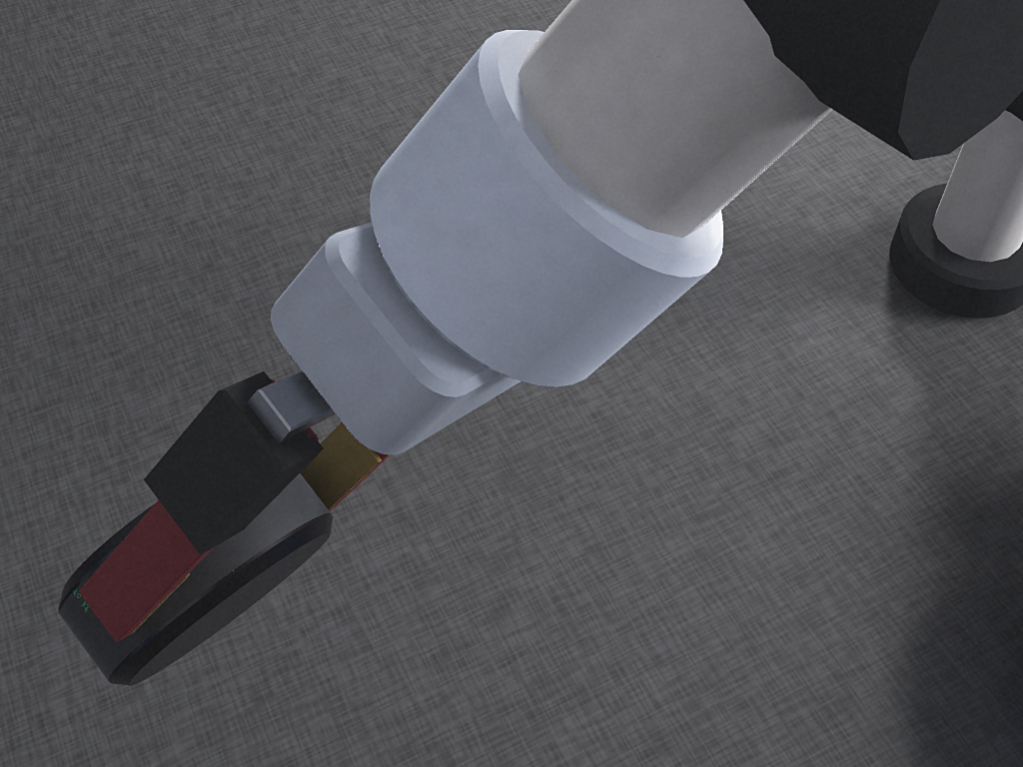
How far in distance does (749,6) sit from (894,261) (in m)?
0.577

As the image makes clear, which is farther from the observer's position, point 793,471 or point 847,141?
point 847,141

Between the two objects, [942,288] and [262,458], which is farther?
[942,288]

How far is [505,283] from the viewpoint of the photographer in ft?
0.800

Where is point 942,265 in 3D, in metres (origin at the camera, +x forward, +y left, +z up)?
(0.713, -0.265, 0.073)

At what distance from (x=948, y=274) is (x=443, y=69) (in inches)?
15.83

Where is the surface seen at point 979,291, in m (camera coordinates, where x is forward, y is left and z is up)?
(0.708, -0.285, 0.056)

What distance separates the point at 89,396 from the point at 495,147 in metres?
0.536

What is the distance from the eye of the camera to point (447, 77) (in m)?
0.878

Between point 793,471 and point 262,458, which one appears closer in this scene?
point 262,458

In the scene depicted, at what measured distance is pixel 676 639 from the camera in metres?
0.607

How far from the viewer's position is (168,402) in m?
0.701

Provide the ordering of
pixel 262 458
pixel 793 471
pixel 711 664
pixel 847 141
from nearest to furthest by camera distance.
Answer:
pixel 262 458, pixel 711 664, pixel 793 471, pixel 847 141

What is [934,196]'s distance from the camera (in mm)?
749

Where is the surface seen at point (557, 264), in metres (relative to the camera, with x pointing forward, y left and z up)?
(0.239, -0.010, 0.025)

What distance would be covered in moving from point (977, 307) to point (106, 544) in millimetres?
566

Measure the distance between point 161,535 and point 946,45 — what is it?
21.8cm

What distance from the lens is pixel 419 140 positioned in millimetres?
256

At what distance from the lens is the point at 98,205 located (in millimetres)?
802

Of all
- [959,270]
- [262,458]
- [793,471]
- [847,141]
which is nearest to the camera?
[262,458]

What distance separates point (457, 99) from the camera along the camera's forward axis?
24.6 cm

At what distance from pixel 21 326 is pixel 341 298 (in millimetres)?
558

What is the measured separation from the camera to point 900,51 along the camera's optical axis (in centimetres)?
18.7
